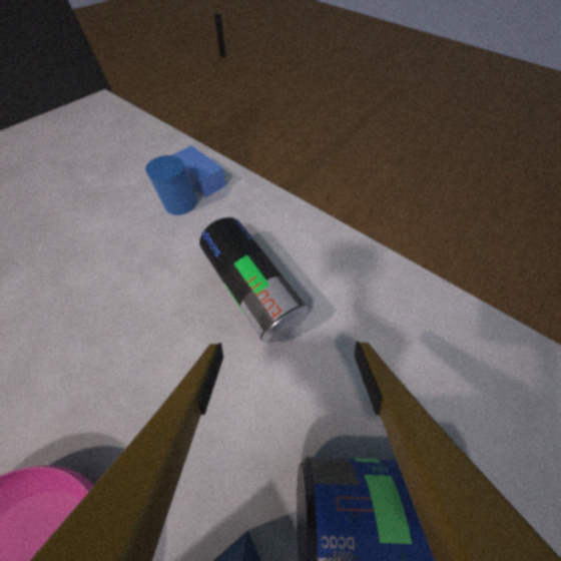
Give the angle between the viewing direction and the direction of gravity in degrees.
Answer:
29°.
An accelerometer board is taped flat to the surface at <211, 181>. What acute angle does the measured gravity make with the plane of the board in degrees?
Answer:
1°.
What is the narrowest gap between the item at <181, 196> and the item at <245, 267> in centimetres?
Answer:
7.6 centimetres.
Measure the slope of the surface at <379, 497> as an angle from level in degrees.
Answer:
35°.
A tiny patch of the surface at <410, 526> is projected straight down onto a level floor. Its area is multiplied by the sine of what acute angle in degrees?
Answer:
76°.
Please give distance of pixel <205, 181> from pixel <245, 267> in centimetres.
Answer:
16.7 centimetres.
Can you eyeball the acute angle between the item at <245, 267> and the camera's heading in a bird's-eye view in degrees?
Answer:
39°.
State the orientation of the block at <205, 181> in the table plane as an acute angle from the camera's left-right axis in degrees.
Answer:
43°.
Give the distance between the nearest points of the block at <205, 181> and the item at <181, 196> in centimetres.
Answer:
1.0 centimetres.
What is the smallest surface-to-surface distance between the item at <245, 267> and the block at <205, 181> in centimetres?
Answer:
8.9 centimetres.
